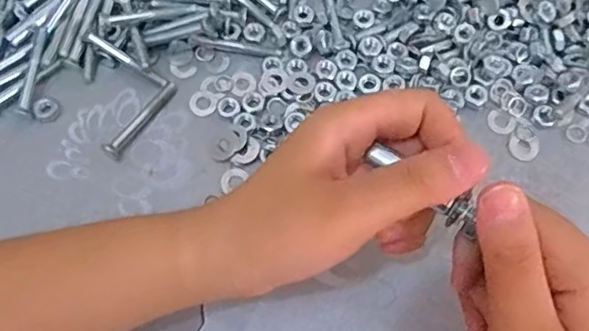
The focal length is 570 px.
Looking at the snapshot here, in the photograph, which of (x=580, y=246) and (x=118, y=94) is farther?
(x=118, y=94)

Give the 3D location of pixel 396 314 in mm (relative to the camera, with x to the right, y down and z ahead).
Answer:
(51, 75, 287)

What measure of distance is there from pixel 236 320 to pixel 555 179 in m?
0.194

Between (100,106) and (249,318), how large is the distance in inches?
5.96

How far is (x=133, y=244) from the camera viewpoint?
0.733 feet

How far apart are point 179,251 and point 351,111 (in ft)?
0.280

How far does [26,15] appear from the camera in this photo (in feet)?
1.130

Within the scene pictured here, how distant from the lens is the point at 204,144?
12.67 inches

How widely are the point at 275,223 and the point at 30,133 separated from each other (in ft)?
0.617

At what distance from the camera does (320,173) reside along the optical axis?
21.2cm

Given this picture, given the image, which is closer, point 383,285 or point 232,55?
point 383,285

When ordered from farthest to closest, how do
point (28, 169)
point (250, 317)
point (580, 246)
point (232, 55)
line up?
1. point (232, 55)
2. point (28, 169)
3. point (250, 317)
4. point (580, 246)

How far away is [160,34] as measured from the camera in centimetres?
33.9

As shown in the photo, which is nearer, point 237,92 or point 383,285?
point 383,285

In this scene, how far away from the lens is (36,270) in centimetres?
23.1

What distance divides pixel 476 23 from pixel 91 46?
0.231m

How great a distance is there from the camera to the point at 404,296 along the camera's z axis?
29.0 cm

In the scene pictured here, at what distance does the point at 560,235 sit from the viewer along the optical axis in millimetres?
201

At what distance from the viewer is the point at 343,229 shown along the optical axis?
198 mm

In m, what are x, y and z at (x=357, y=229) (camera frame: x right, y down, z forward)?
(0.022, 0.023, 0.200)

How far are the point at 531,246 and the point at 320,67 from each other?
7.05 inches

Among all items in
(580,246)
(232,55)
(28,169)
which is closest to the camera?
(580,246)

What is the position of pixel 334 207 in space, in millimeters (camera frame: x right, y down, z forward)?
(14, 14, 197)
